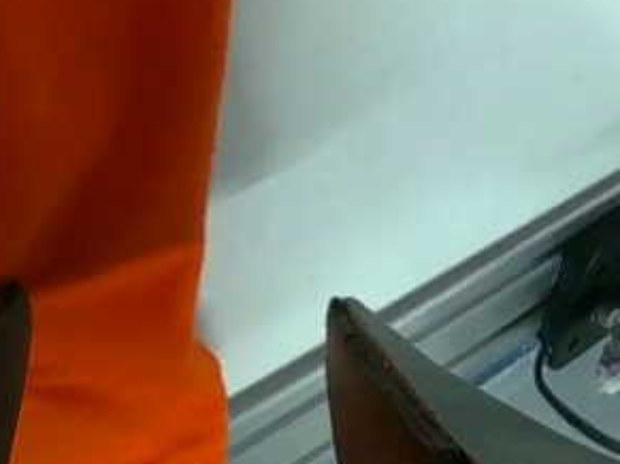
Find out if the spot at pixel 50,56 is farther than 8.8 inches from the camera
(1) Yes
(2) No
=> (2)
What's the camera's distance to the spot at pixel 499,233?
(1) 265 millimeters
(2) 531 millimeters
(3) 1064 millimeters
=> (1)
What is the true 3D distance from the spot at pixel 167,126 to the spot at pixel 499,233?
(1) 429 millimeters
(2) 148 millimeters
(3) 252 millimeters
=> (2)
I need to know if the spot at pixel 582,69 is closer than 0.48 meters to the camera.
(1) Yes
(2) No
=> (1)
